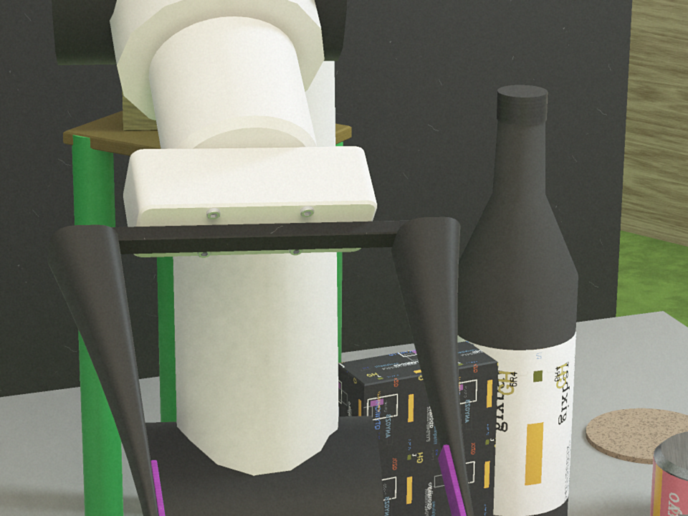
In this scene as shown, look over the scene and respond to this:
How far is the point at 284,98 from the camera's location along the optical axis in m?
0.772

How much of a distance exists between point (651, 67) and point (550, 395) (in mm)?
3475

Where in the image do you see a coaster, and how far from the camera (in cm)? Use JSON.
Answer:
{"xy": [634, 432], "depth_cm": 153.7}

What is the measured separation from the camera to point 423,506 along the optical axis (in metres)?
1.221

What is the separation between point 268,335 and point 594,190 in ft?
2.930

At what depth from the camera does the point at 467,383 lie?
47.61 inches

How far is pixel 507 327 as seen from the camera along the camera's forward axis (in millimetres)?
1283

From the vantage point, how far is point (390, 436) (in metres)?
1.197

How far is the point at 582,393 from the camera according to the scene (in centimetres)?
161.8

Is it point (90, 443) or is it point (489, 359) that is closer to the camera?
point (489, 359)

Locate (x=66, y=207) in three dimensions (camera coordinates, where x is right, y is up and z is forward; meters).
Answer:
(-0.219, 0.040, 1.684)

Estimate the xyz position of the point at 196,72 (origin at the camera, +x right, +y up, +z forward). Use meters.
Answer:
(-0.054, 0.067, 0.775)

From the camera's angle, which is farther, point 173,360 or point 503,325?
point 173,360

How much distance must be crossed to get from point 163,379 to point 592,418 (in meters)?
0.355

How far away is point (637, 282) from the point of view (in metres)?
4.521

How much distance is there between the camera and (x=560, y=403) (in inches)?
51.59

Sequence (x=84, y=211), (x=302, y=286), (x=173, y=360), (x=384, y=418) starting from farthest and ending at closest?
(x=173, y=360) → (x=84, y=211) → (x=384, y=418) → (x=302, y=286)

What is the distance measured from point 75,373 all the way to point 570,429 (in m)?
0.537
